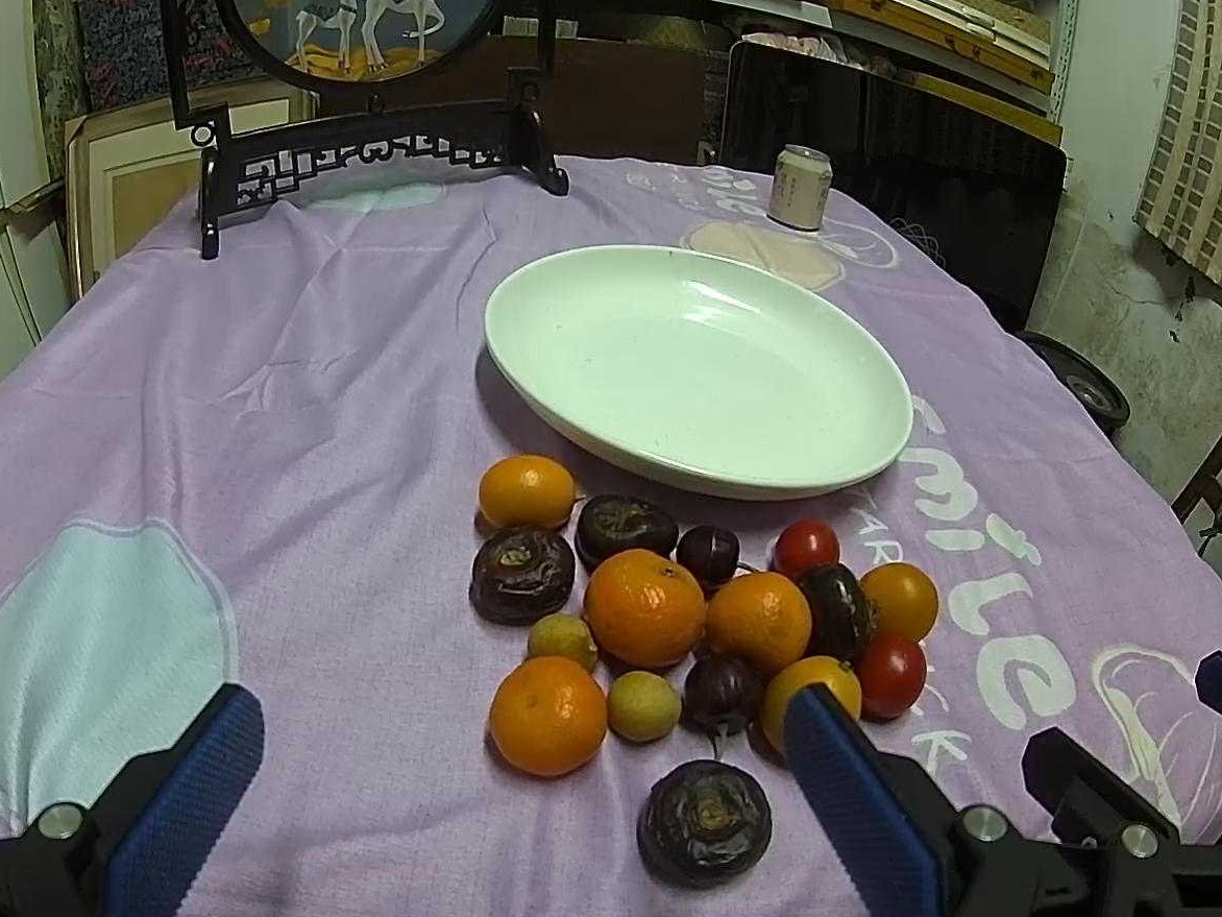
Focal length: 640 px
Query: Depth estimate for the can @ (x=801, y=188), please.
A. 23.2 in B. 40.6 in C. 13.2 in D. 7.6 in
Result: A
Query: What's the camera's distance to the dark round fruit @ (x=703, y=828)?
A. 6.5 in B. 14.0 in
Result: A
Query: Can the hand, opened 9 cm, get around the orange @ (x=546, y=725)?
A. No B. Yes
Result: B
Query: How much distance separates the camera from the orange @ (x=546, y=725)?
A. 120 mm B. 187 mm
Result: B
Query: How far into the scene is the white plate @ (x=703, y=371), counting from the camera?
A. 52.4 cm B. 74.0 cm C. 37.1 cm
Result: C
